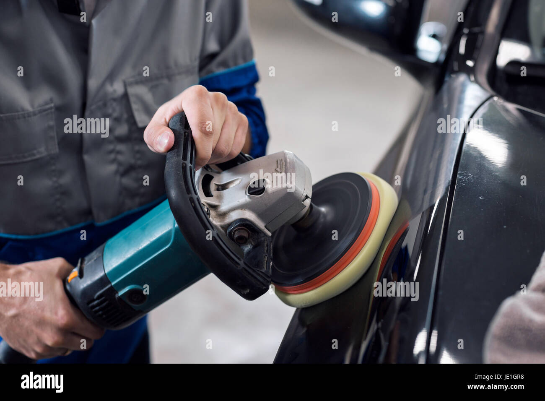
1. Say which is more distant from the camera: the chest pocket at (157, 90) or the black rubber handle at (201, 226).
chest pocket
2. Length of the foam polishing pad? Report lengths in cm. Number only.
18.3
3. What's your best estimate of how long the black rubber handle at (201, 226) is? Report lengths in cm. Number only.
19.6
